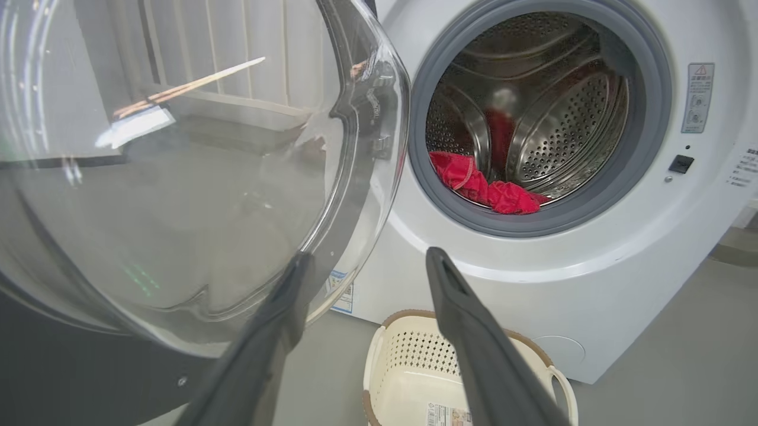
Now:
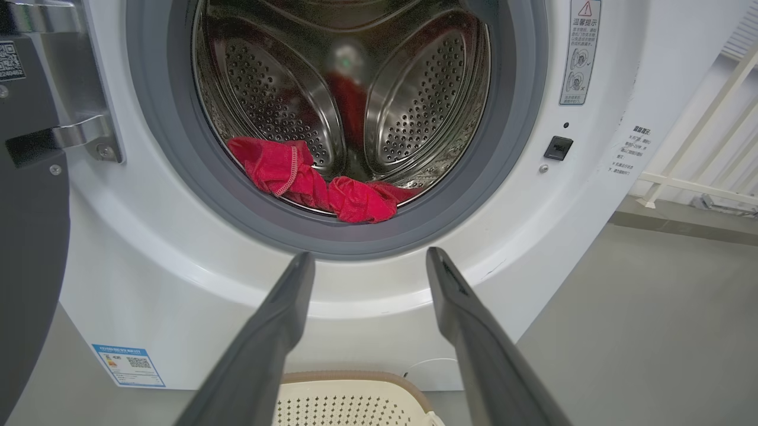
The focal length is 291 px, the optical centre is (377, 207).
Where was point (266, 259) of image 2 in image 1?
[448, 228]
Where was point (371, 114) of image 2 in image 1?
[516, 140]
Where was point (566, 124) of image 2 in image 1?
[687, 146]
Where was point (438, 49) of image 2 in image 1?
[582, 88]
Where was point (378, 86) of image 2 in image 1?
[526, 118]
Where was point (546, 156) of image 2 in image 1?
[670, 169]
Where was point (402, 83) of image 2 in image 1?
[547, 115]
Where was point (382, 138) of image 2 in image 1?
[523, 160]
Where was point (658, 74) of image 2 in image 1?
out of view
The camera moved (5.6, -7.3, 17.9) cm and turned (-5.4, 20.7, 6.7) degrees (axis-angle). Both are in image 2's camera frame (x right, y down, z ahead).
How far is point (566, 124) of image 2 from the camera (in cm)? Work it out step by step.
Match in image 1: (687, 146)
Lens distortion: too large to triangulate
Depth ≈ 25.7 cm
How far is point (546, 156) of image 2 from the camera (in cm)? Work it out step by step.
Match in image 1: (670, 169)
Lens distortion: too large to triangulate
Depth ≈ 27.2 cm
